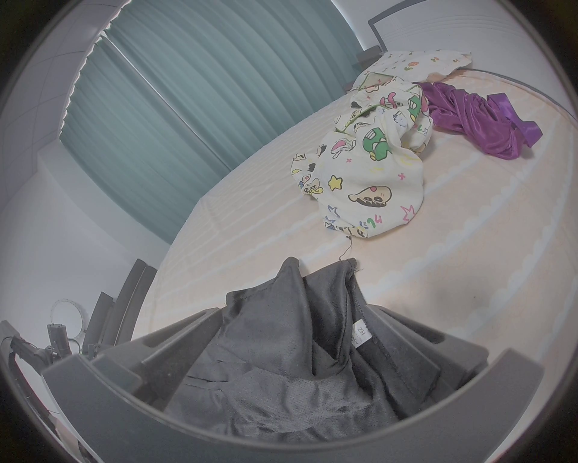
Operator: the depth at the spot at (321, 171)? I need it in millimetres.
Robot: about 233mm
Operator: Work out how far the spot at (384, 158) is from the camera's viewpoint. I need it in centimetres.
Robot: about 15.5cm
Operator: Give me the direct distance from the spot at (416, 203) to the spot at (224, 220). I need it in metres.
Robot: about 0.524m
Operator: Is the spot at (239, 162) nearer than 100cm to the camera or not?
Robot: no
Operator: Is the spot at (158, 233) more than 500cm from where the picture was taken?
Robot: no
